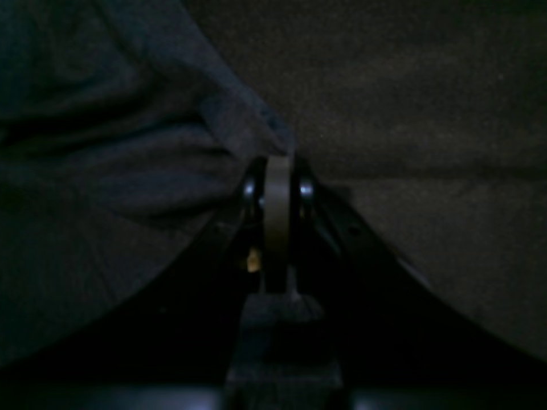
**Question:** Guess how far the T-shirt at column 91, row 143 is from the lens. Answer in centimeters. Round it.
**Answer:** 14 cm

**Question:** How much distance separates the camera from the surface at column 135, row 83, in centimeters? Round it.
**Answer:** 13 cm

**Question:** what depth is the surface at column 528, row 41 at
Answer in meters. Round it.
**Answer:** 0.14 m

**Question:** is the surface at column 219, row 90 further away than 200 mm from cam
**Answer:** no

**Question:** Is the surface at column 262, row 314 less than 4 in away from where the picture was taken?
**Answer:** no

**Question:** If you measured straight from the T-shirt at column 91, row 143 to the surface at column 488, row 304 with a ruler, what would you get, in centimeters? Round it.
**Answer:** 20 cm

